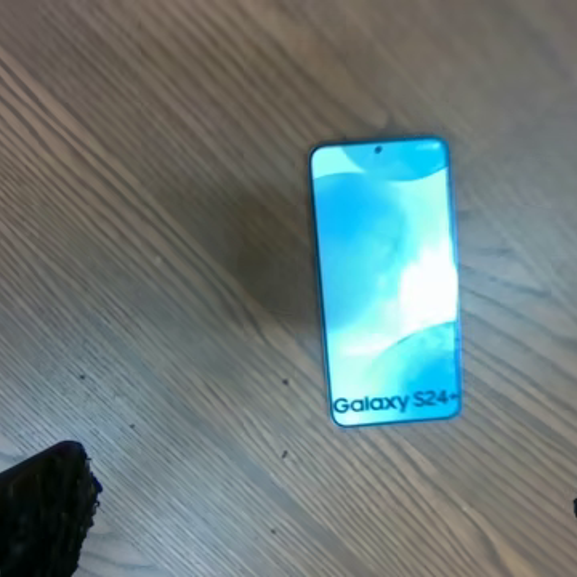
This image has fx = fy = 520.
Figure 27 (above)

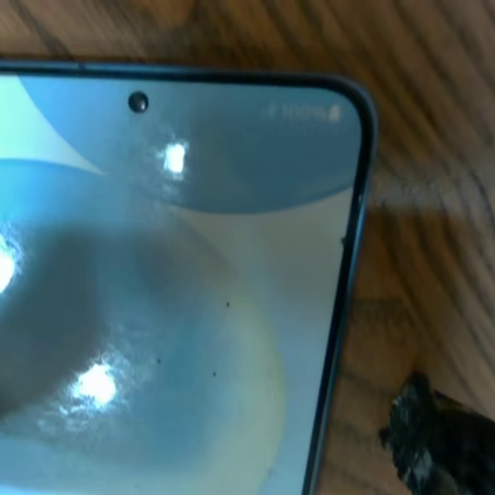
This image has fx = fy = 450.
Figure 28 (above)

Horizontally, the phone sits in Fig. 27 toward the right.
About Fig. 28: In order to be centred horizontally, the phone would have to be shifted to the right.
